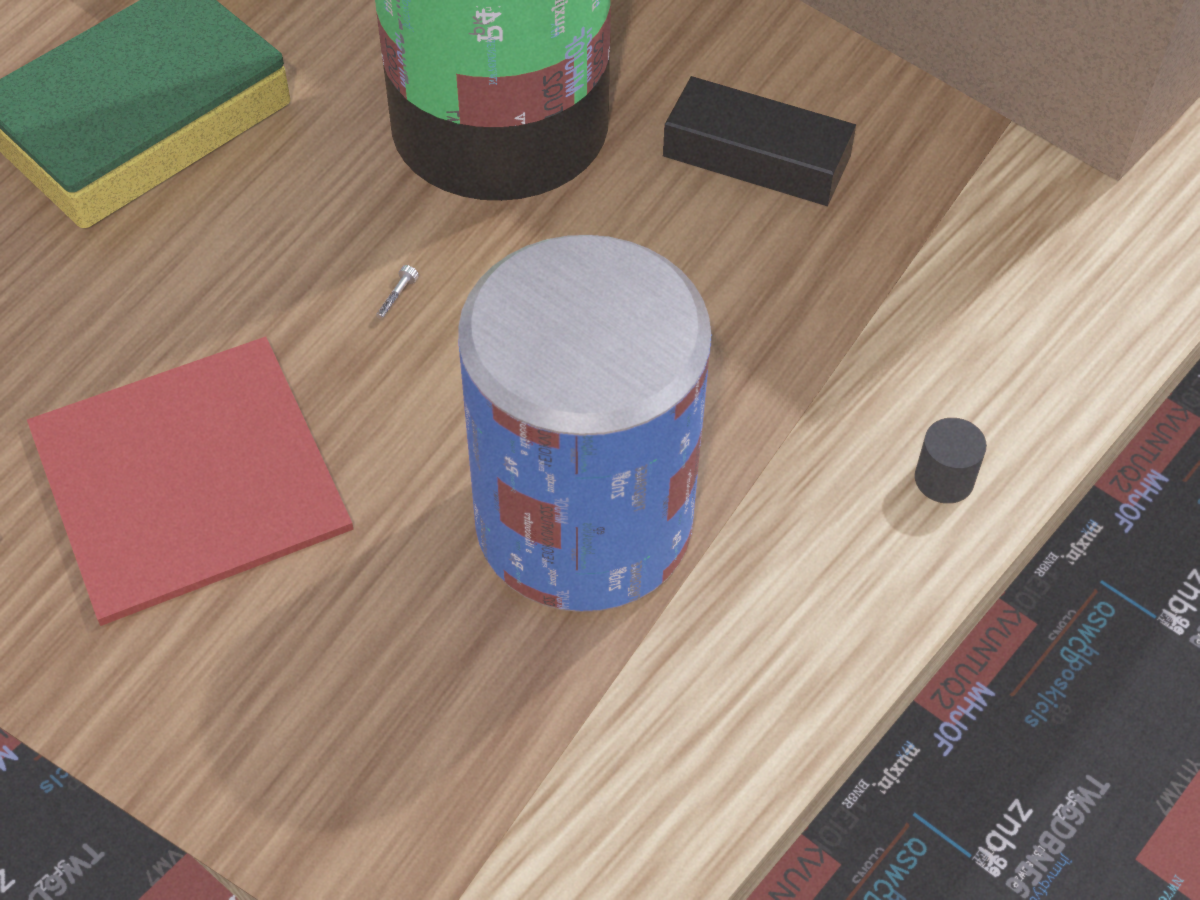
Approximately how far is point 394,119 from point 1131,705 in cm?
85.0

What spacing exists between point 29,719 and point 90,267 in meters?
0.188

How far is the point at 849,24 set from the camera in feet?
2.435

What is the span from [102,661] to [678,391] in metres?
0.214

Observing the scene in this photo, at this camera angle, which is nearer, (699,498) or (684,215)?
(699,498)

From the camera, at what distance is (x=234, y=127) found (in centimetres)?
69.8

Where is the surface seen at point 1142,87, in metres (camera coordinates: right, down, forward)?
(0.203, -0.135, 0.657)

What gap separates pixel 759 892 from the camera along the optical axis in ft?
4.029

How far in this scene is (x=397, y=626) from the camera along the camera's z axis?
1.900ft

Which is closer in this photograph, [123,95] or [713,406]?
[713,406]

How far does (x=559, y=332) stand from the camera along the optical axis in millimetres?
510

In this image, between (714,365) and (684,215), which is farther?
(684,215)

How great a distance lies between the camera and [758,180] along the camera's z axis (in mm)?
689

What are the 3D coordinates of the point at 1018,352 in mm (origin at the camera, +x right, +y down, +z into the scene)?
(154, -36, 648)

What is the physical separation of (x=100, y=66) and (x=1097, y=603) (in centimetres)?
92.9

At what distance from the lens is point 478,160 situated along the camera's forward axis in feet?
2.193

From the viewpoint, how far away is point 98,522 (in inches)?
23.45
